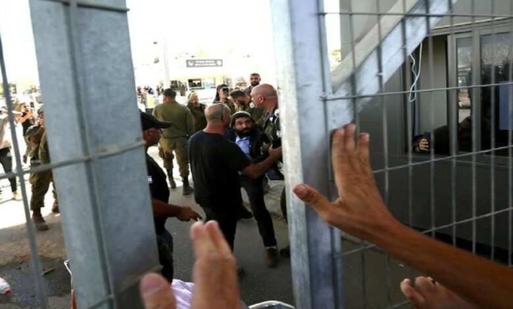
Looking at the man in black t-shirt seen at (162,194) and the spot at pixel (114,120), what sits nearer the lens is the spot at pixel (114,120).
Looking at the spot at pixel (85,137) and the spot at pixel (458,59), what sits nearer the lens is the spot at pixel (85,137).
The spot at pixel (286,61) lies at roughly 9.7 feet from the camera.
